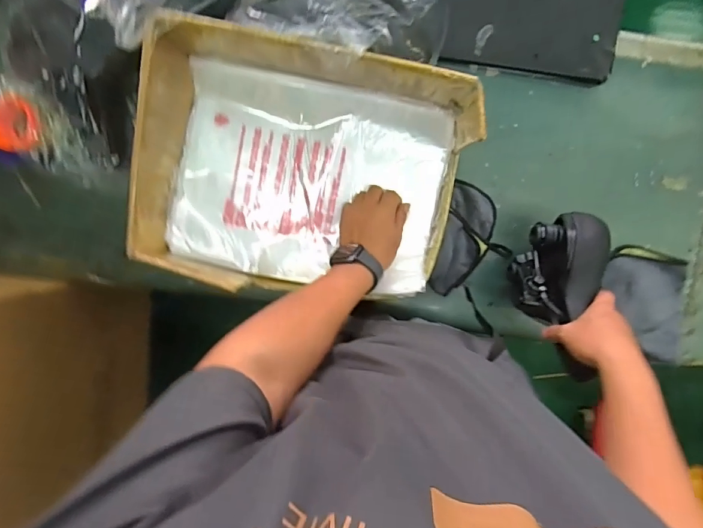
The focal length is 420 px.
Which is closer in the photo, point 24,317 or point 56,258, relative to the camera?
point 24,317

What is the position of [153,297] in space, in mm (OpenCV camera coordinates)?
(-479, 82, 1028)

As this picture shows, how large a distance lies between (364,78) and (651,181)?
1.737 ft

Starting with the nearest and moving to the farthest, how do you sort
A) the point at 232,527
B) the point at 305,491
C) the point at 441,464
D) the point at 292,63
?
the point at 232,527
the point at 305,491
the point at 441,464
the point at 292,63

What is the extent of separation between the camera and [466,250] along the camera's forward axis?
719 millimetres

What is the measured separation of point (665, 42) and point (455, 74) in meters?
0.441

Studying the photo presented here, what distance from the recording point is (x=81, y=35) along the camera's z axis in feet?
1.923

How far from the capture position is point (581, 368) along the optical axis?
541 millimetres

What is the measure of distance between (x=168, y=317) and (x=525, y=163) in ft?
2.887

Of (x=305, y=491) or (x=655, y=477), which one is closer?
(x=305, y=491)

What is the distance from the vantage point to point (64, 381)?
2.597ft

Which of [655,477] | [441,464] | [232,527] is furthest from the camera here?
[655,477]

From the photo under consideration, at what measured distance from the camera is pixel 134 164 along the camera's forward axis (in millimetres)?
510

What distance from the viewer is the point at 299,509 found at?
192 mm

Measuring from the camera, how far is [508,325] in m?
0.759

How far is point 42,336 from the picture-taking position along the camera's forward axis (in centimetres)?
70.7

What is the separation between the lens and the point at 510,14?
66.0cm

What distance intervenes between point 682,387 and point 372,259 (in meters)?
1.555

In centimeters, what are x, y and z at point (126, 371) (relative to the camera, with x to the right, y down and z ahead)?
(-51.6, 24.7, 97.5)

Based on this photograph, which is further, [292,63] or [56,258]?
[56,258]

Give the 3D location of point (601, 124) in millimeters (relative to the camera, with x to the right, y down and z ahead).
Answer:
(419, -234, 711)

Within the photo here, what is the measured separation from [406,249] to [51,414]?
0.705 metres

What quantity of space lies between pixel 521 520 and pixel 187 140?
24.18 inches
